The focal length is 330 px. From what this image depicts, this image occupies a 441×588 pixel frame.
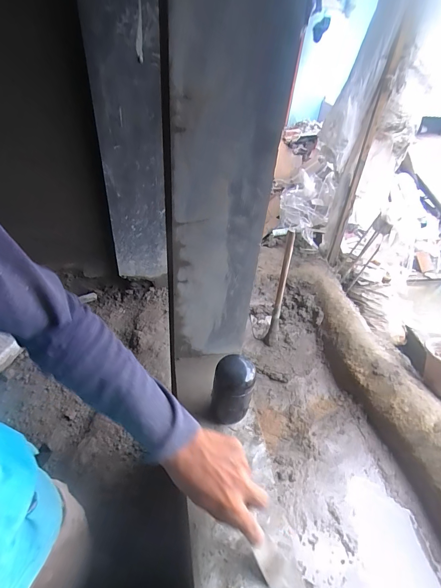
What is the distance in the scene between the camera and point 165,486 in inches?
49.01

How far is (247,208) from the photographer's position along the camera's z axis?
18.42 inches

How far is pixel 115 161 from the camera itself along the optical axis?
4.685 feet

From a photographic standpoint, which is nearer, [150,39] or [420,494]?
[150,39]

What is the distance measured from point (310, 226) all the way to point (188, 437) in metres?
2.169

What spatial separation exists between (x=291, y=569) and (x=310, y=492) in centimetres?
102.7

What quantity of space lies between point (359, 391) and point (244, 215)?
139.7 centimetres

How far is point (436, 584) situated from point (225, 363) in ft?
4.429

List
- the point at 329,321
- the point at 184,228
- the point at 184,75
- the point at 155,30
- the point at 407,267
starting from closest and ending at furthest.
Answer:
the point at 184,75 < the point at 184,228 < the point at 155,30 < the point at 329,321 < the point at 407,267

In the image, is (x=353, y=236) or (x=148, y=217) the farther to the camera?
(x=353, y=236)

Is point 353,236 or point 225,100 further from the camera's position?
point 353,236

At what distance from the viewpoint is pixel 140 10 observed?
1102 mm

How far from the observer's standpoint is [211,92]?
0.374 metres

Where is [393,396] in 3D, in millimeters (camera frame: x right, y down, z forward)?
(764, 451, 1460)

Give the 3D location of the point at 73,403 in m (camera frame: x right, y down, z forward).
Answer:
(-0.662, 0.491, 1.488)

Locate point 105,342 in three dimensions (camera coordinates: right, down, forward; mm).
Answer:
(-148, 62, 422)

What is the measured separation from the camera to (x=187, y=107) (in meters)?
0.373

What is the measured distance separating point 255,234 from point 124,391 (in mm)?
282

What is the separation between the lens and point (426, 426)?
1.368 metres

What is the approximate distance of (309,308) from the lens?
1951mm

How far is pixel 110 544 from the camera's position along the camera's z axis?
3.689 feet

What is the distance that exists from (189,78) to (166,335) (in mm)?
1361

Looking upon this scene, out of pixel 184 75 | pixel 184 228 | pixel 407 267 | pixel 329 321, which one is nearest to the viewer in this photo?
pixel 184 75
